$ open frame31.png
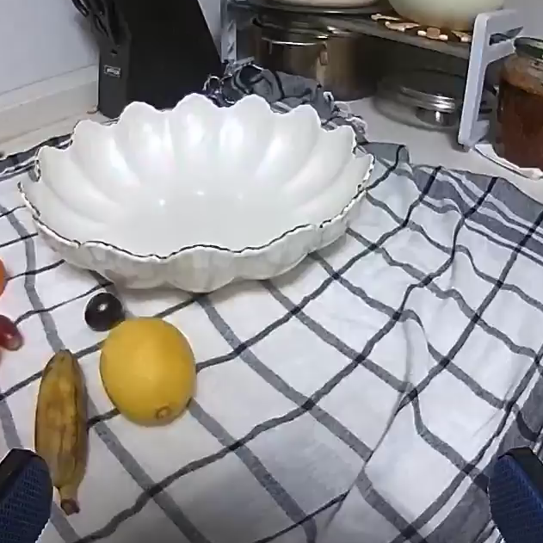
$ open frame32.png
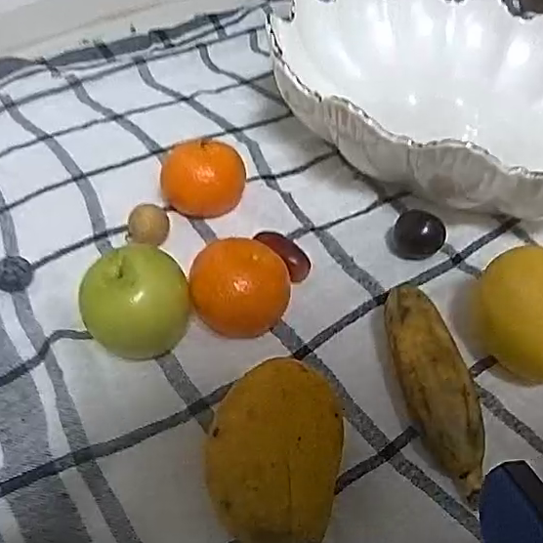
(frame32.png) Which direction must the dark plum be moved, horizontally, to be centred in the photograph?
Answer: Left.
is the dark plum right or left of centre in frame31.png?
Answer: Left.
